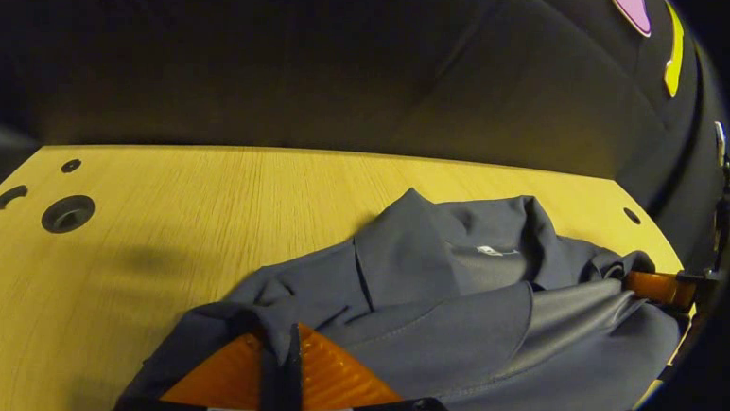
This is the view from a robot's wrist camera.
If you stretched a string from the surface at <452, 43> straight to the surface at <113, 8>, how long would it be?
Around 0.276 m.
depth from camera for the surface at <113, 8>
Roughly 0.118 m.
Is the gap between the camera and the surface at <512, 169> smaller than 0.53 m? Answer yes or no.
yes
Give me the range from the camera to the surface at <240, 229>.
Somewhere near 0.204 m.
